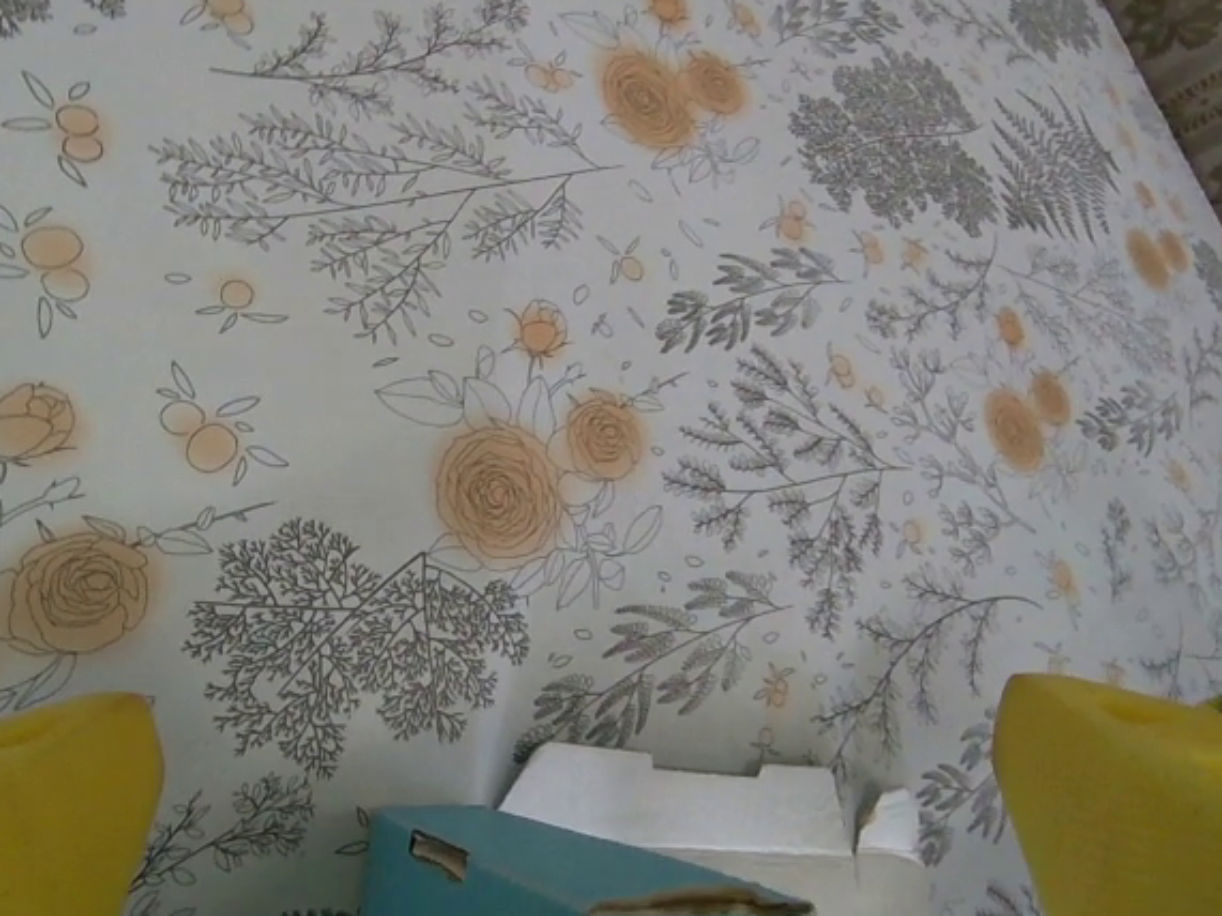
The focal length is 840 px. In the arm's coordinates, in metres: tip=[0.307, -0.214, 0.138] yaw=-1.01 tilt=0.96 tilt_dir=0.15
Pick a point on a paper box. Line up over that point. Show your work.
Paper box: at (450, 867)
Where the gripper would land: (312, 748)
Gap right in the picture ≈ 0.012 m
Gap up in the picture ≈ -0.020 m
Picture right, in the arm's axes = (cos(yaw), sin(yaw)) = (cos(-1.01), sin(-1.01)) = (0.532, -0.847)
Picture up, in the arm's axes = (-sin(yaw), cos(yaw)) = (0.847, 0.532)
Move = gap right × picture right + gap up × picture up = 0.012 × (0.532, -0.847) + (-0.020) × (0.847, 0.532) = (-0.011, -0.021) m
New position = tip + move = (0.307, -0.214) + (-0.011, -0.021) = (0.296, -0.235) m
Length of the move = √((-0.011)² + (-0.021)²) = 0.024 m
Lined up to begin with (within 0.02 m)? 0.024 ≥ 0.02, so no
